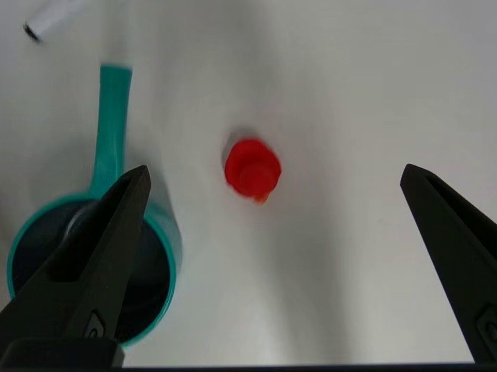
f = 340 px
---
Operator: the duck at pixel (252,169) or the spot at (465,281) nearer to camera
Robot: The spot at (465,281).
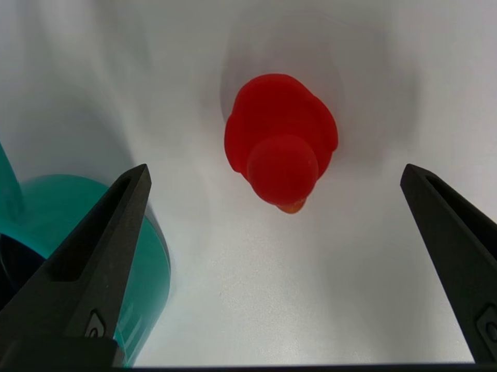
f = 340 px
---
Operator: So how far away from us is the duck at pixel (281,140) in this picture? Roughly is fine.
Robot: Approximately 12 cm.
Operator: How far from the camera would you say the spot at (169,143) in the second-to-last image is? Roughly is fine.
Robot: Approximately 29 cm.
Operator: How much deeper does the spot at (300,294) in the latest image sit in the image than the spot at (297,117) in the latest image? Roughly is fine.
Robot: Approximately 5 cm.
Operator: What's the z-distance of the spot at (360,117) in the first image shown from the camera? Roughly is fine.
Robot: Approximately 30 cm.
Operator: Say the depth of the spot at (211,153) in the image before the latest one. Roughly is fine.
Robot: Approximately 29 cm.
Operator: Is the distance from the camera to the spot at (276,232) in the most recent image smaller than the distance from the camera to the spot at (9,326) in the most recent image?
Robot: No.
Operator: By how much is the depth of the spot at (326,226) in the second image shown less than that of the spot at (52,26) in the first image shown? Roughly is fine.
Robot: 11 cm.
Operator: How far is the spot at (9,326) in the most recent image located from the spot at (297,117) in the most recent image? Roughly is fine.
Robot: Approximately 11 cm.
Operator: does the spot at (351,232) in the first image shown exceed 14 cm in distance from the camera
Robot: Yes.
